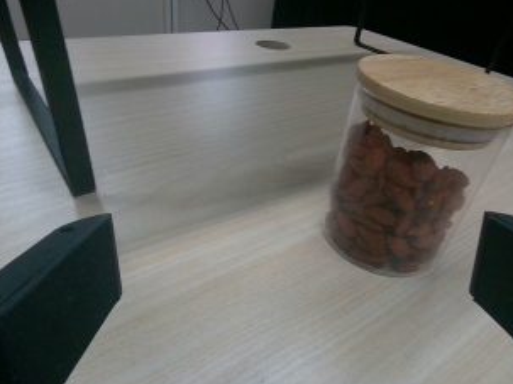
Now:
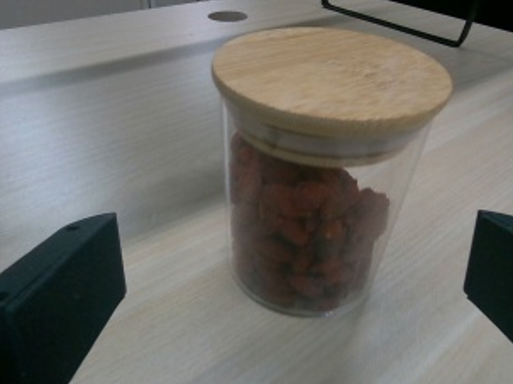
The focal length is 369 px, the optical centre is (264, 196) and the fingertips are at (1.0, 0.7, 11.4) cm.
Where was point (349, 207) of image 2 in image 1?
[449, 182]
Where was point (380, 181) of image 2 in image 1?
[469, 167]
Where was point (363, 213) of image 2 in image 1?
[456, 189]
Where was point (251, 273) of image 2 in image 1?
[353, 237]
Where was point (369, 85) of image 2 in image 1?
[477, 95]
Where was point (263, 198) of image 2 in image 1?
[385, 172]
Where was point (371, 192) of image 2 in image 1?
[463, 174]
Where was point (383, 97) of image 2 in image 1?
[491, 102]
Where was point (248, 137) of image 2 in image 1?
[384, 124]
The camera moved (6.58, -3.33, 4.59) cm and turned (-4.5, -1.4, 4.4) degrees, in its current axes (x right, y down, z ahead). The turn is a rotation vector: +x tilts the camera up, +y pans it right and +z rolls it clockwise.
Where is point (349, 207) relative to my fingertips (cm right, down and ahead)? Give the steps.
Same point in image 1: (449, 182)
Lens distortion: small
Corrected for the turn = (449, 182) rotated by (4.5, 1.4, -4.4) degrees = (459, 138)
Shift in x = 459 − 349 = 110 px
Pixels from centre = 459 − 264 = 195 px
Depth = (focal length × move right − pixels from centre × move ahead) ÷ shift = (369 × 6.58 − 195 × 4.59) ÷ 110 = (2428.02 − 895.05) ÷ 110 = 1532.97 ÷ 110 = 13.9 cm
Right of the camera = (x − centre x) × depth ÷ focal length = (349 − 264) × 13.9 ÷ 369 = 3.2 cm
Down from the camera = (y − centre y) × depth ÷ focal length = (207 − 196) × 13.9 ÷ 369 = 0.4 cm
From the fingertips = (right, down, depth) − fingertips = (3.2, 0.4, 13.9) − (1.0, 0.7, 11.4) = (2.2, -0.3, 2.5) cm
If I closed now, would that point be between the fingertips? no
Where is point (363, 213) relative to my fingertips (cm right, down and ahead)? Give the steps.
Same point in image 1: (456, 189)
Lens distortion: small
Corrected for the turn = (456, 189) rotated by (4.5, 1.4, -4.4) degrees = (467, 144)
Shift in x = 467 − 363 = 104 px
Pixels from centre = 467 − 264 = 203 px
Depth = (focal length × move right − pixels from centre × move ahead) ÷ shift = (369 × 6.58 − 203 × 4.59) ÷ 104 = (2428.02 − 931.77) ÷ 104 = 1496.25 ÷ 104 = 14.4 cm
Right of the camera = (x − centre x) × depth ÷ focal length = (363 − 264) × 14.4 ÷ 369 = 3.9 cm
Down from the camera = (y − centre y) × depth ÷ focal length = (213 − 196) × 14.4 ÷ 369 = 0.7 cm
From the fingertips = (right, down, depth) − fingertips = (3.9, 0.7, 14.4) − (1.0, 0.7, 11.4) = (2.9, 0.0, 3.0) cm
If I closed now, would that point be between the fingertips? no
